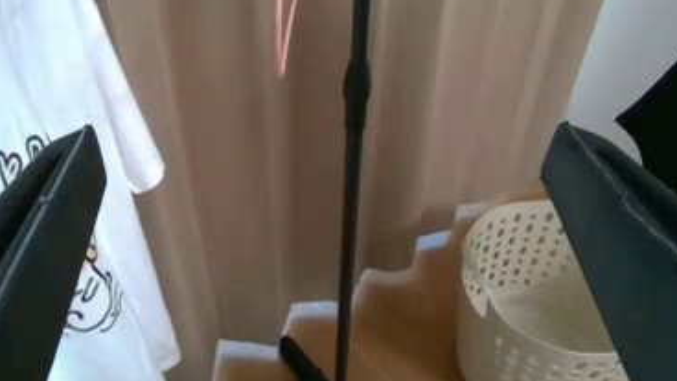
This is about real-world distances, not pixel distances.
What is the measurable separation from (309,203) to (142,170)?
0.53 meters

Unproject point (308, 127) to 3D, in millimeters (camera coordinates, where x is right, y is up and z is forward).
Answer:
(-59, 117, 1119)

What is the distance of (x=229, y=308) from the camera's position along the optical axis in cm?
128.9

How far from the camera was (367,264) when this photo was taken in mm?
1514

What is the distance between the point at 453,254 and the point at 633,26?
0.70 m

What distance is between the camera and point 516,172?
68.49 inches

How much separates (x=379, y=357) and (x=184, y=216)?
60.9 centimetres

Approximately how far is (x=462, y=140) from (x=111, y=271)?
962 millimetres

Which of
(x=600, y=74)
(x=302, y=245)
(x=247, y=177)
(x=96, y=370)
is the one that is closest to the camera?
(x=96, y=370)

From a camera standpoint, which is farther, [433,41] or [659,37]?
[659,37]

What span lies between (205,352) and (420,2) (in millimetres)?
798

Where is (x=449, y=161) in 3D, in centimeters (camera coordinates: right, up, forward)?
(25.8, 7.2, 145.6)

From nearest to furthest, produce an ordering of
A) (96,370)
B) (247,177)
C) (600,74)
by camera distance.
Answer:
(96,370) → (247,177) → (600,74)

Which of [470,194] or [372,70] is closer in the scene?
[372,70]

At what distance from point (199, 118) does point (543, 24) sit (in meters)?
0.86

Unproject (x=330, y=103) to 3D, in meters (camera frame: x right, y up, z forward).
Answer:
(-0.018, 0.158, 1.095)

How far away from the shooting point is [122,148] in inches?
28.51

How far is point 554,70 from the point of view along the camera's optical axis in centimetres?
156.0

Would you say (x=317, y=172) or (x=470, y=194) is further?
(x=470, y=194)

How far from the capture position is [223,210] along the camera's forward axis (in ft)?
3.58

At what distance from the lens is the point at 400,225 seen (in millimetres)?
1440

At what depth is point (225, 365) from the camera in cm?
137.0

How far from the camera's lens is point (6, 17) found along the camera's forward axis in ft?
1.71
